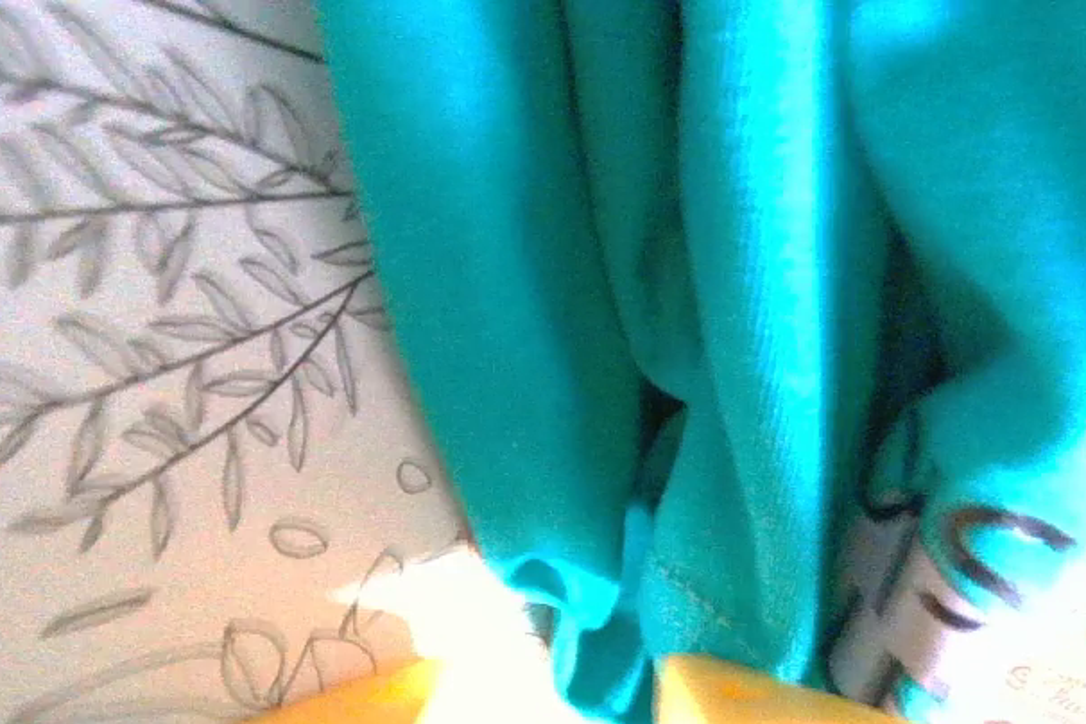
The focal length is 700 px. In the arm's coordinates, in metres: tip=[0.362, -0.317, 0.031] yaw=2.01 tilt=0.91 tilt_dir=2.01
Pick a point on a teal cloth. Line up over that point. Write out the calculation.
Teal cloth: pixel (792, 223)
Spot straight below the gripper: (476, 638)
Error right in the image ≈ 0.005 m
Error up in the image ≈ 0.062 m
Image right, in the arm's axes = (cos(yaw), sin(yaw)) = (cos(2.01), sin(2.01)) = (-0.425, 0.905)
Image up, in the arm's axes = (-sin(yaw), cos(yaw)) = (-0.905, -0.425)
Move = error right × image right + error up × image up = 0.005 × (-0.425, 0.905) + 0.062 × (-0.905, -0.425) = (-0.058, -0.022) m
New position = tip + move = (0.362, -0.317) + (-0.058, -0.022) = (0.304, -0.339) m
Distance to move = √((-0.058)² + (-0.022)²) = 0.062 m
Already lined up (within 0.02 m)? 0.062 ≥ 0.02, so no
